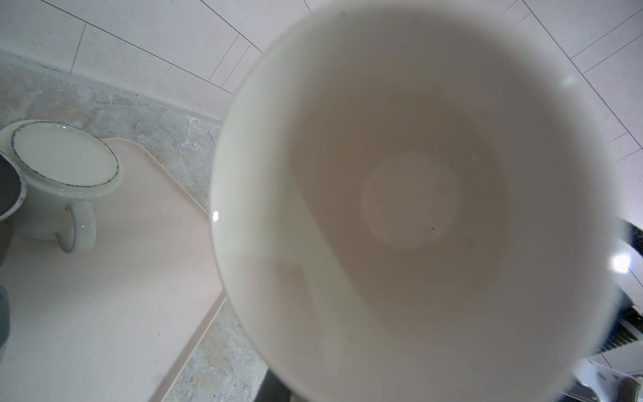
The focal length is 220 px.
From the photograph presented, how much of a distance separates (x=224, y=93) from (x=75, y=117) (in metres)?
0.320

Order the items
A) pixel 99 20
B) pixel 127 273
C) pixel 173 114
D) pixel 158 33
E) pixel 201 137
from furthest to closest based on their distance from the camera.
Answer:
1. pixel 201 137
2. pixel 173 114
3. pixel 158 33
4. pixel 99 20
5. pixel 127 273

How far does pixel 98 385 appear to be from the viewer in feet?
0.675

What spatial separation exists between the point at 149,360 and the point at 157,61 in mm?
468

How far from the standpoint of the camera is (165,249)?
31.7 cm

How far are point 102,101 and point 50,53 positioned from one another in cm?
7.7

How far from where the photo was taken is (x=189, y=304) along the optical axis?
0.305 m

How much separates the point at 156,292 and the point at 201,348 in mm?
88

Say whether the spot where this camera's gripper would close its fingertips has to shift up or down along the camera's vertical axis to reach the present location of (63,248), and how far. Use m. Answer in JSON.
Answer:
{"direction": "up", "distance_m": 0.020}

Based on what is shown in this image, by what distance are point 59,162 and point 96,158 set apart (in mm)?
30

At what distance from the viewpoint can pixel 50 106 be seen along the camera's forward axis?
0.984 feet

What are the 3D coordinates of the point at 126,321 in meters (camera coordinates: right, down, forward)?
(-0.201, 0.109, 0.245)

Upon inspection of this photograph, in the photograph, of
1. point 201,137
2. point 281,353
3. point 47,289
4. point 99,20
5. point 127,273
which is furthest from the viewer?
point 201,137

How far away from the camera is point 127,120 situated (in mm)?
380

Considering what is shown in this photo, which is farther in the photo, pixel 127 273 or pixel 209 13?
pixel 209 13

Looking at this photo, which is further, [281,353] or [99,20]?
[99,20]

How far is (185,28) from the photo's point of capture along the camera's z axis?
40.4 centimetres

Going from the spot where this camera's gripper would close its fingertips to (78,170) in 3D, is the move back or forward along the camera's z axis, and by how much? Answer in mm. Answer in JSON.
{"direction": "forward", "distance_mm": 114}

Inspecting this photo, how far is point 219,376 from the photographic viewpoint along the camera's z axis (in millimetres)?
291

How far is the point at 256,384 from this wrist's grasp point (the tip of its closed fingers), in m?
0.299

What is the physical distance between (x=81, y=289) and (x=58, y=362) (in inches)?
2.42

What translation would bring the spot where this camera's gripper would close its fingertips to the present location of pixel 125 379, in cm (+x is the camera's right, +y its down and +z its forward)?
(-18.2, 10.2, 12.7)

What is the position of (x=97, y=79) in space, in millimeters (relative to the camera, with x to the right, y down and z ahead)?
(-370, -221, 391)

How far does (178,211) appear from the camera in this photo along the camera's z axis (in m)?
0.363

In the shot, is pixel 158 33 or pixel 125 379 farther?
pixel 158 33

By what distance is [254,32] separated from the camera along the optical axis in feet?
1.578

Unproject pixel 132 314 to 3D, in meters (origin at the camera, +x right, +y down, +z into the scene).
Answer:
(-0.200, 0.105, 0.252)
